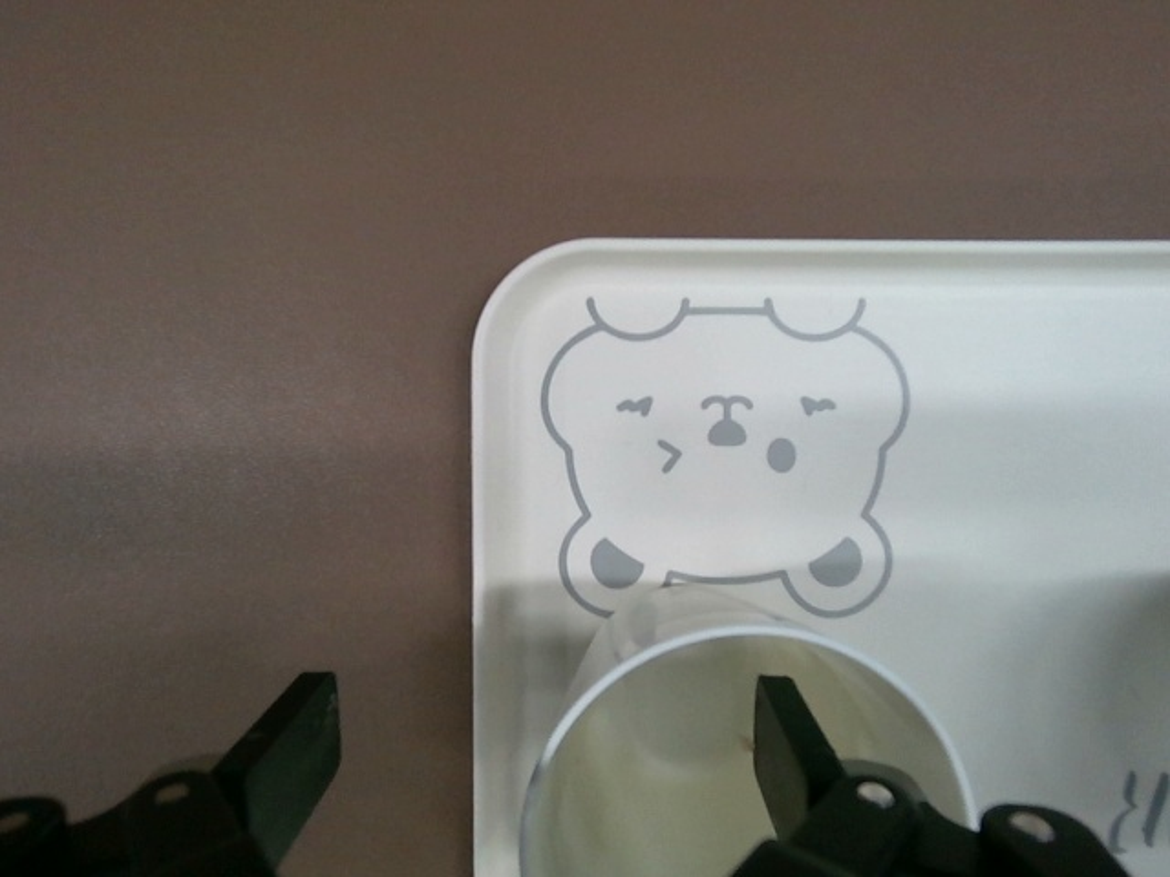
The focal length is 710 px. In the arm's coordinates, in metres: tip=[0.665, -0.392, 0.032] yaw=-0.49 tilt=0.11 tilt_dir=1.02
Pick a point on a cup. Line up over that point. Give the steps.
Cup: at (644, 790)
Going straight down, the gripper lands at: (546, 714)
Gap right in the picture ≈ 0.024 m
Gap up in the picture ≈ -0.032 m
Picture right, in the arm's axes = (cos(yaw), sin(yaw)) = (cos(-0.49), sin(-0.49)) = (0.882, -0.471)
Picture up, in the arm's axes = (-sin(yaw), cos(yaw)) = (0.471, 0.882)
Move = gap right · picture right + gap up · picture up = 0.024 · (0.882, -0.471) + (-0.032) · (0.471, 0.882) = (0.006, -0.040) m
New position = tip + move = (0.665, -0.392) + (0.006, -0.040) = (0.671, -0.432) m
Distance to move = √(0.006² + (-0.040)²) = 0.040 m
Lined up to begin with (within 0.02 m)? 0.040 ≥ 0.02, so no
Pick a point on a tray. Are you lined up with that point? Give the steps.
Tray: at (904, 443)
Going straight down, the gripper lands at: (546, 714)
Gap right in the picture ≈ 0.101 m
Gap up in the picture ≈ 0.062 m
Picture right, in the arm's axes = (cos(yaw), sin(yaw)) = (cos(-0.49), sin(-0.49)) = (0.882, -0.471)
Picture up, in the arm's axes = (-sin(yaw), cos(yaw)) = (0.471, 0.882)
Move = gap right · picture right + gap up · picture up = 0.101 · (0.882, -0.471) + 0.062 · (0.471, 0.882) = (0.118, 0.007) m
New position = tip + move = (0.665, -0.392) + (0.118, 0.007) = (0.783, -0.385) m
Distance to move = √(0.118² + 0.007²) = 0.118 m
Lined up (within 0.02 m)? 0.118 ≥ 0.02, so no
